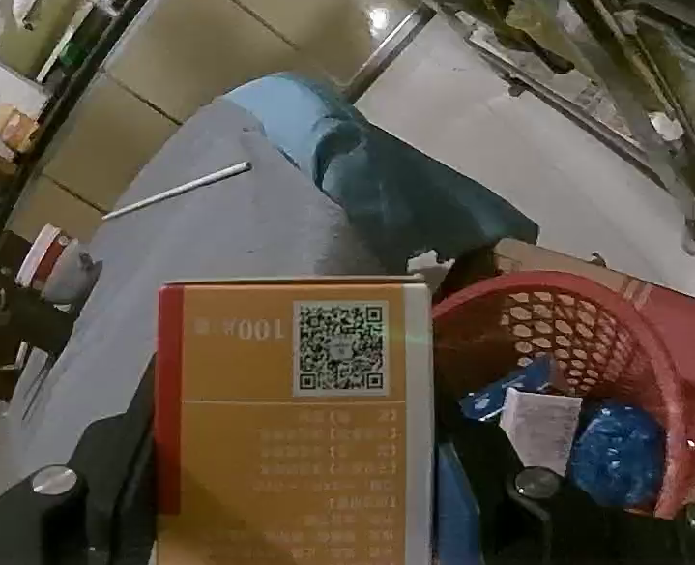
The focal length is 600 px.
- Which has the larger depth value, the point at (220, 405) or the point at (514, 202)?
- Between the point at (220, 405) and the point at (514, 202), the one lying at greater depth is the point at (514, 202).
- How far from the camera would you say the upright orange carton at (293, 498) is?
- Measured from the camera, the upright orange carton at (293, 498) is 9.4 cm away.
- How far into the scene is the point at (352, 57), counting from the camera?
- The depth at the point at (352, 57) is 178.0 cm.
- Does the point at (146, 492) appear closer to the camera than the point at (406, 248) in this picture? Yes or no?
- yes
- From where this photo was taken, how far away is the point at (175, 69)?
- From where the picture was taken, the point at (175, 69) is about 167.2 cm away.
